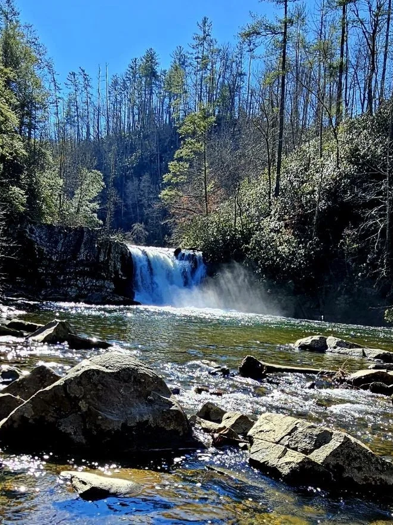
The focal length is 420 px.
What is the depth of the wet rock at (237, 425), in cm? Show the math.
Edge pixels: (224, 414), (250, 429)
Physical size ≈ 31.4 cm
Size in pixels = √((250 - 224)² + (429 - 414)²) = 30 px
Distance from the camera = focal length · physical size / size in pixels = 420 · 31.4 / 30 = 439.6 cm
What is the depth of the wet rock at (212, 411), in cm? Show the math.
Edge pixels: (198, 410), (221, 422)
Physical size ≈ 29.5 cm
Size in pixels = √((221 - 198)² + (422 - 410)²) = 26 px
Distance from the camera = focal length · physical size / size in pixels = 420 · 29.5 / 26 = 476.5 cm
